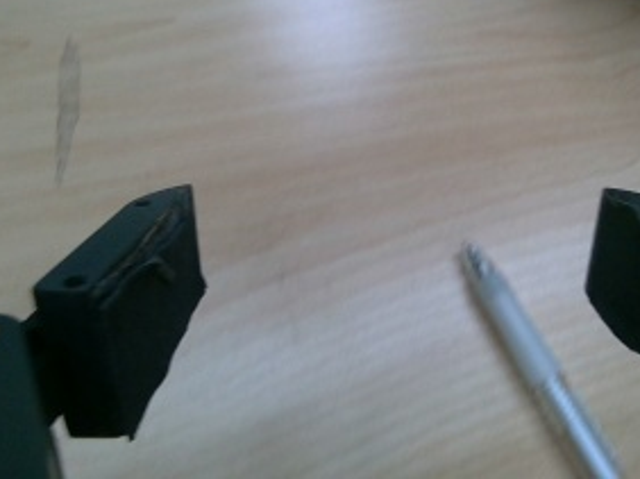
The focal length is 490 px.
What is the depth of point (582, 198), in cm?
20.0
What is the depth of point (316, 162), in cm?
20.5
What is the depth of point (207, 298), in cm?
17.4
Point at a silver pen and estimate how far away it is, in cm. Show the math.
Location: (532, 366)
Edge pixels: (520, 372), (551, 354)
Apparent size = √((551 − 520)² + (372 − 354)²) = 36 px
Actual size ≈ 1.2 cm
Depth = focal length × actual size ÷ apparent size = 490 × 1.2 ÷ 36 = 16.3 cm
